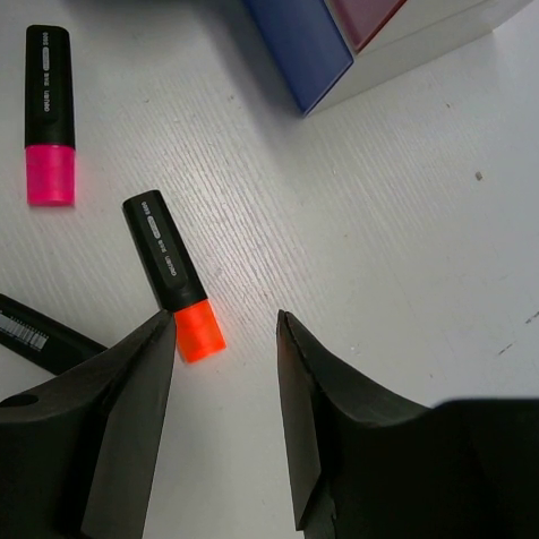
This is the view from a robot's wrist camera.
[request] In the real world, how wide is the orange highlighter near column 173, row 279 in m? Just the number.
[reply] 0.03
[request] Determine the distance from the orange highlighter near column 173, row 279 to the orange cap near column 202, row 340. Answer in m. Just the number.
[reply] 0.04
[request] Check whether the width of the pink highlighter near column 48, row 69 is under 0.06 m. (Y/N)
[reply] Y
[request] Length of the orange highlighter near column 173, row 279 (longest side) in m? Just the number.
[reply] 0.10
